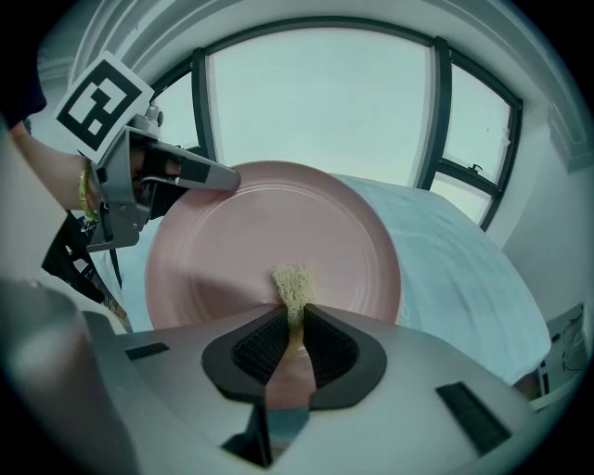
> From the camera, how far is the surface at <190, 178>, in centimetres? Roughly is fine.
Roughly 11 centimetres.
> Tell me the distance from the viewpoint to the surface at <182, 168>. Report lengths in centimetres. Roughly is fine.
Roughly 10 centimetres.
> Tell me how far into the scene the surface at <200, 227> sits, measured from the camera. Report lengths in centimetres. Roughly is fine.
The surface at <200, 227> sits about 14 centimetres away.
